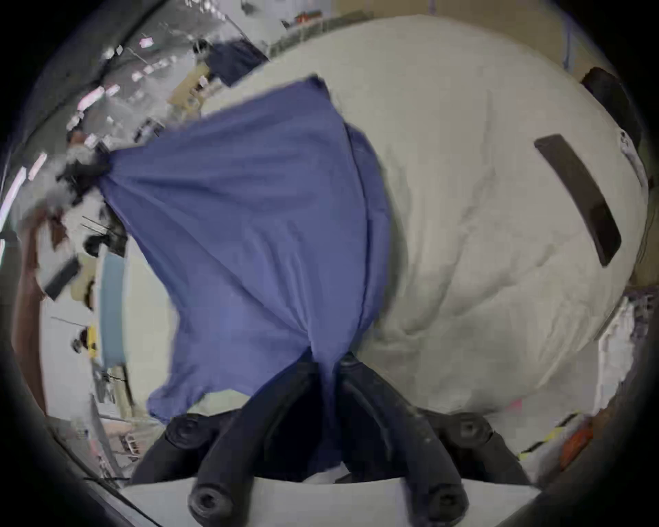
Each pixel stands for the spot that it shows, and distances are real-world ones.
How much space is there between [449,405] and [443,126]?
27.4 cm

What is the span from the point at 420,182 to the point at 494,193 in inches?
2.90

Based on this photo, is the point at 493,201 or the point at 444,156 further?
the point at 444,156

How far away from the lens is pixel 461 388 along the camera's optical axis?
0.111 metres

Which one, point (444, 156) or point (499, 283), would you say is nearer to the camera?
point (499, 283)

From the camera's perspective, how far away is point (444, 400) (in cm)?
11.4

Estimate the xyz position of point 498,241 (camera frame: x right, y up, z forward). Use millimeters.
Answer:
(140, 19, 121)

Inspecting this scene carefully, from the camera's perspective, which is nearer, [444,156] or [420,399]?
[420,399]

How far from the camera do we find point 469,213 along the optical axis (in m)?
0.136

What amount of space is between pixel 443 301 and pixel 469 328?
1.24 inches

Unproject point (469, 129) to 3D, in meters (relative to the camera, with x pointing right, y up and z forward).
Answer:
(0.155, 0.150, 0.144)

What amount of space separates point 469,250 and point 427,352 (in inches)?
3.49

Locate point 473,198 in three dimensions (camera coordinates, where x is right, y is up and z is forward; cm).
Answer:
(12.7, 5.8, 13.5)

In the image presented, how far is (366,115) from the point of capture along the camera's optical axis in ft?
0.660

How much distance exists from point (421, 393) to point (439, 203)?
0.161m

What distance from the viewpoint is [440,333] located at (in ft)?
0.432

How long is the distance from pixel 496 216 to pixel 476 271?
5.4 centimetres

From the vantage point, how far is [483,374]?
10.6 cm

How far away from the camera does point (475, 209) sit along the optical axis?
13.3cm

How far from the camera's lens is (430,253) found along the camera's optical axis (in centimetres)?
14.4

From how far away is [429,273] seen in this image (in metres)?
0.142
